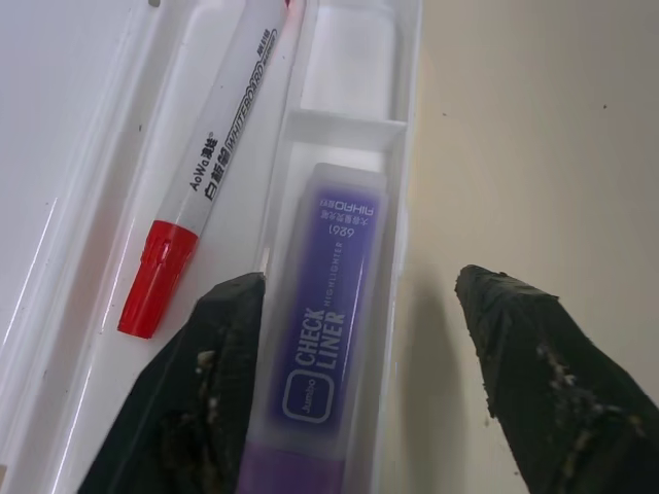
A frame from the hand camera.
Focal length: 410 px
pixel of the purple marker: <333, 308>
